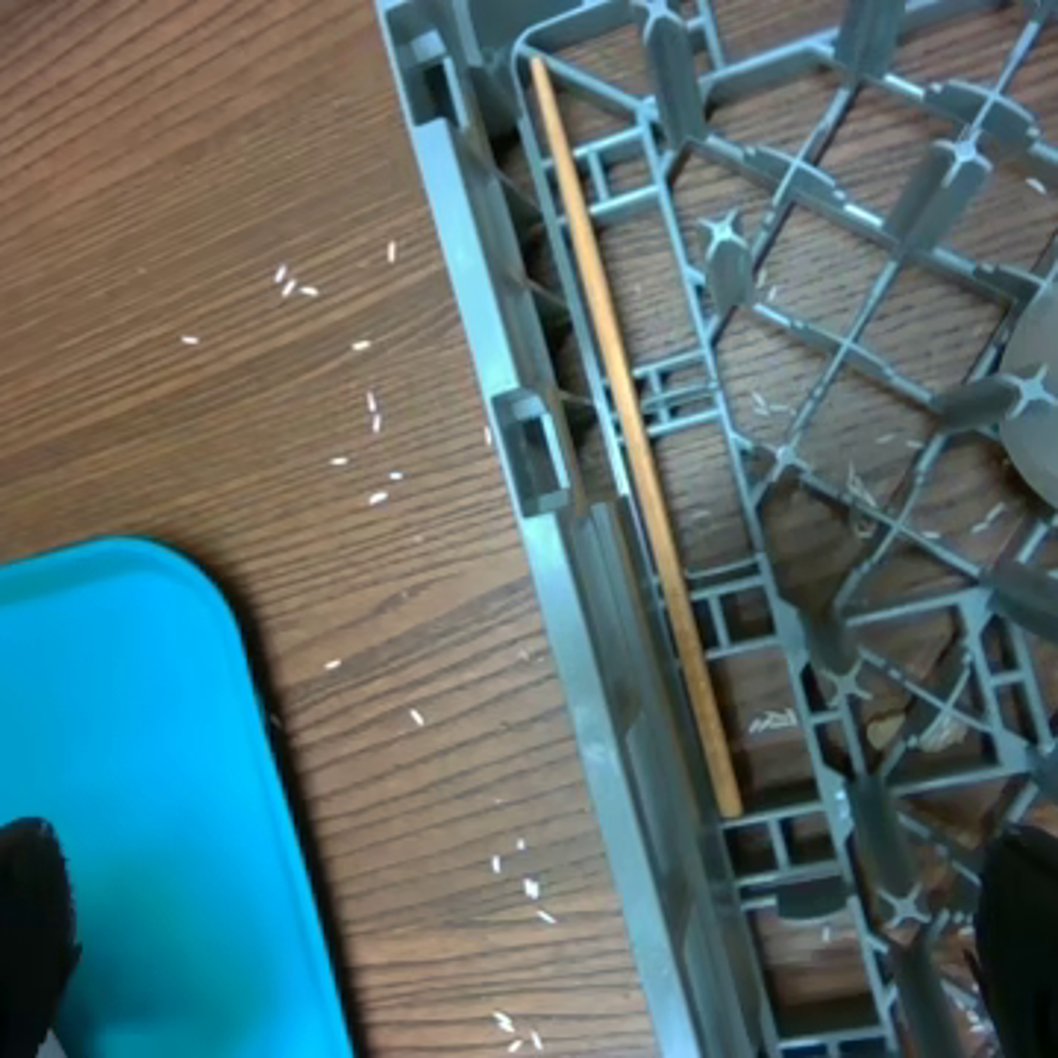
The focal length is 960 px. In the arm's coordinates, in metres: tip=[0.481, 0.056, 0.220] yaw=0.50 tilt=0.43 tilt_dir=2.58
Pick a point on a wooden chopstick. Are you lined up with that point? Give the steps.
Wooden chopstick: at (636, 442)
Going straight down, the gripper lands at: (669, 605)
Error right in the image ≈ -0.010 m
Error up in the image ≈ 0.050 m
Image right, in the arm's axes = (cos(yaw), sin(yaw)) = (cos(0.50), sin(0.50)) = (0.878, 0.479)
Image up, in the arm's axes = (-sin(yaw), cos(yaw)) = (-0.479, 0.878)
Move = error right · image right + error up · image up = -0.010 · (0.878, 0.479) + 0.050 · (-0.479, 0.878) = (-0.033, 0.039) m
New position = tip + move = (0.481, 0.056) + (-0.033, 0.039) = (0.448, 0.095) m
Length of the move = √((-0.033)² + 0.039²) = 0.051 m
Lined up (within 0.02 m)? 0.051 ≥ 0.02, so no
